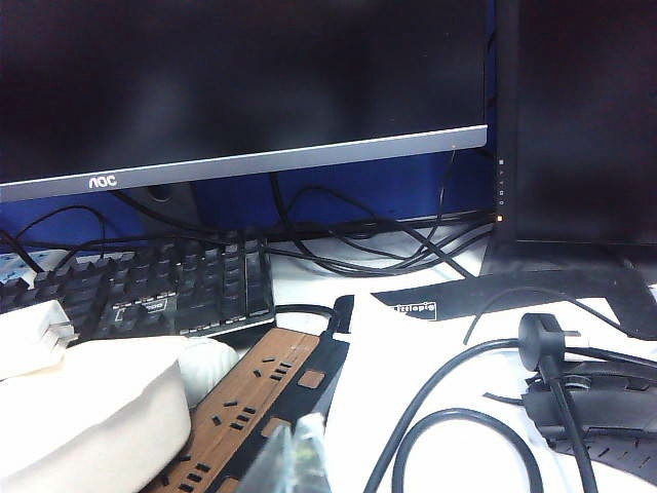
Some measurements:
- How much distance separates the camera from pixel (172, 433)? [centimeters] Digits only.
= 24.1
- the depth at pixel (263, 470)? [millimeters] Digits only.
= 80
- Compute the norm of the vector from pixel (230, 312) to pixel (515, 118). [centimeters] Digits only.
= 26.9
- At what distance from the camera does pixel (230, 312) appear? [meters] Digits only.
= 0.374
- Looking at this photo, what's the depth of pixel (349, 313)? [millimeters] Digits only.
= 417
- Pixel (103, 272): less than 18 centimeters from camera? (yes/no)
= No.
